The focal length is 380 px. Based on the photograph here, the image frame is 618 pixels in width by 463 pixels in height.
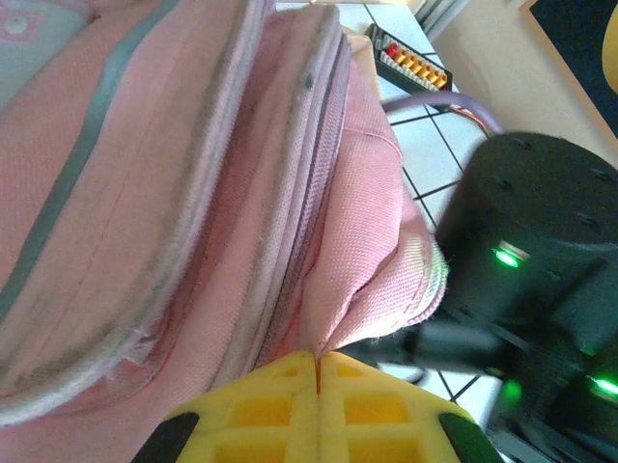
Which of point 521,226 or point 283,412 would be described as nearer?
point 283,412

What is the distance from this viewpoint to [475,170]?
0.426 ft

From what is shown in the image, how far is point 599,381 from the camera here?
138 millimetres

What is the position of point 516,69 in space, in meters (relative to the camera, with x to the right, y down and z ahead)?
(0.315, -0.247, 0.570)

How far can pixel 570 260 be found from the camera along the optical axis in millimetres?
116

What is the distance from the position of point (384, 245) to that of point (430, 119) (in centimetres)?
47.4

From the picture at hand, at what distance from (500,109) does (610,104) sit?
142 millimetres

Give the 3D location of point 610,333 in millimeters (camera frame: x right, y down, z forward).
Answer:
(105, 35, 131)

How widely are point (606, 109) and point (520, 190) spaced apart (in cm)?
51.9

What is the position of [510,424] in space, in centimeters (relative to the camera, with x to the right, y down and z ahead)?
(8.3, 7.8, 15.4)

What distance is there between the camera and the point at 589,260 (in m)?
0.116

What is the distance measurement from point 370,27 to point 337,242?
50.3 cm

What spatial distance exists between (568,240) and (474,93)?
0.599m

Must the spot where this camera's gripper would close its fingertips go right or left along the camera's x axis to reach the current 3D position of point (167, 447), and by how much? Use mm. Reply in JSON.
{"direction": "left", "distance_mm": 22}

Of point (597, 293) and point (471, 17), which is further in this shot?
point (471, 17)

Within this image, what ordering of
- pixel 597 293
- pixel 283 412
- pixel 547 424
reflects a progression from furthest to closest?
pixel 547 424 → pixel 597 293 → pixel 283 412

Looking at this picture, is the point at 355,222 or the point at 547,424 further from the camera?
the point at 547,424

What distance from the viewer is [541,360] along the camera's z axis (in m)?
0.146

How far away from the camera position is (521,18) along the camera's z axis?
54.6 centimetres

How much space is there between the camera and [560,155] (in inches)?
5.43

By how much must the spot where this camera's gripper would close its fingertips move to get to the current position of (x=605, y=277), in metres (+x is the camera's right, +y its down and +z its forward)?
(0.093, -0.020, 0.025)

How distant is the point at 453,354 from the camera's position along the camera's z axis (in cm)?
16.6

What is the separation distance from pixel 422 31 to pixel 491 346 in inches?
22.68

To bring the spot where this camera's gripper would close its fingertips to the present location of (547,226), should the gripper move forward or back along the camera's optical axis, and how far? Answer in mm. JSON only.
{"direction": "forward", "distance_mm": 21}

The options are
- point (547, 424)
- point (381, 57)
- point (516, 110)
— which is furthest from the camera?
point (516, 110)

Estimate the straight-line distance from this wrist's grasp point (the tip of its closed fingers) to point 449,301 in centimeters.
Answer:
8.0

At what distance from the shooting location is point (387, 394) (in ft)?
0.235
